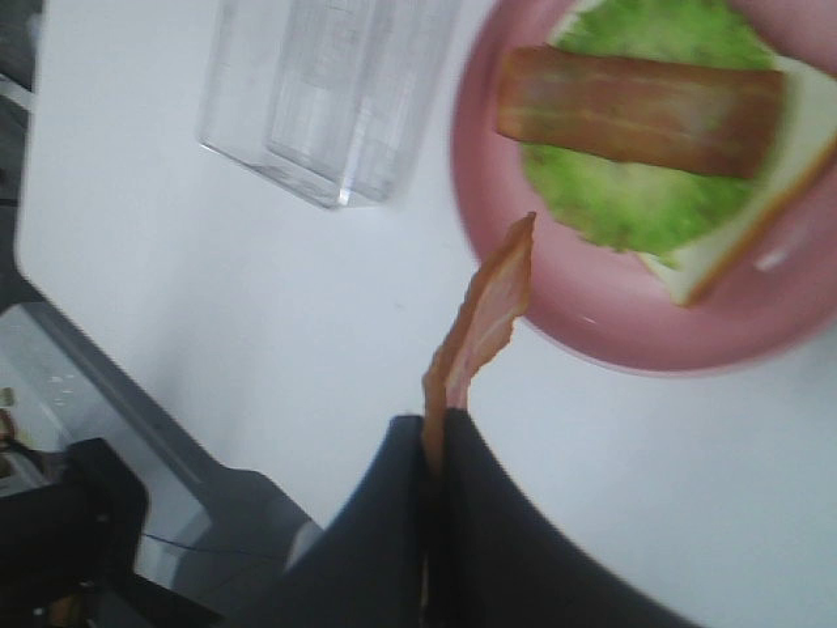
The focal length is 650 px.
[request] For a robot that picked up the slice, which way would it carry it to reach the plate @ x=597, y=301, left or right in the frame?
A) right B) left
[reply] B
[request] Quick one: the strip wider than 10 centimetres?
A) No B) Yes
[reply] A
[request] Using the wrist camera's axes, express the position of the slice @ x=806, y=143 relative to the strip @ x=693, y=118 as left/right, up/down and forward/back distances.
A) left 3.8 centimetres, down 1.3 centimetres, back 1.4 centimetres B) right 3.8 centimetres, down 1.3 centimetres, back 1.4 centimetres
[reply] B
